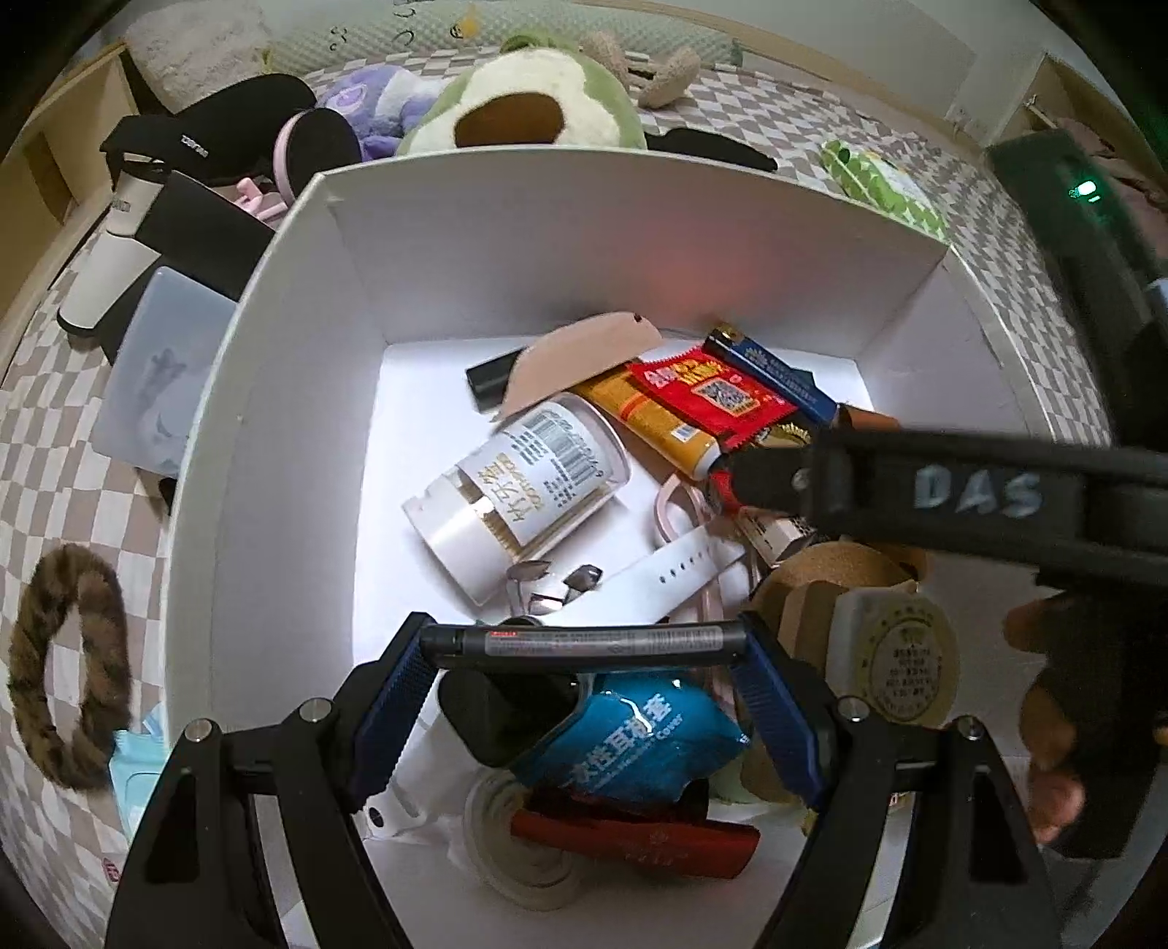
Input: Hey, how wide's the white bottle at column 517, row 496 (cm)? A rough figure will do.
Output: about 5 centimeters
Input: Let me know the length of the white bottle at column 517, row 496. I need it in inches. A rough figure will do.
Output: about 3 inches
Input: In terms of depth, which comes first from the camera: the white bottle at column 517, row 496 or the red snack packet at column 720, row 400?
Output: the white bottle
